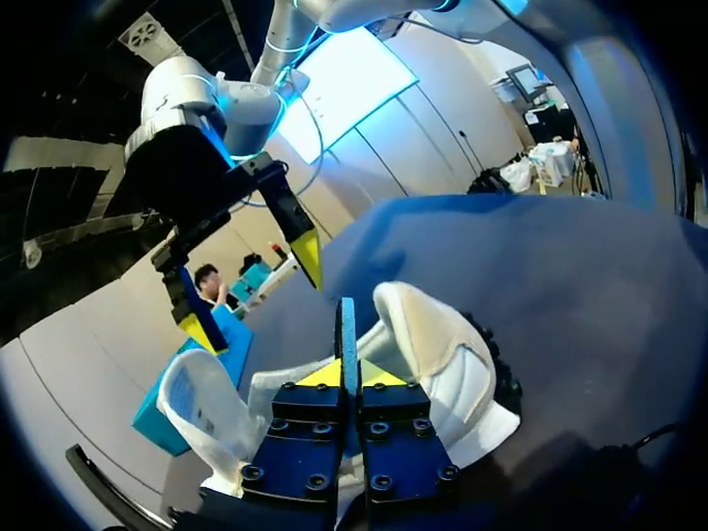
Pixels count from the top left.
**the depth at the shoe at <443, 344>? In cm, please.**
8.9cm

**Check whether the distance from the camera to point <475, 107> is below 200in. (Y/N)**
Y

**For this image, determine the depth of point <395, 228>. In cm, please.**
55.3cm

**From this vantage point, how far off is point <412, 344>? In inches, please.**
3.4in

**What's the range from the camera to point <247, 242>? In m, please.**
2.222m

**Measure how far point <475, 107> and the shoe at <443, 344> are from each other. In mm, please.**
2696mm

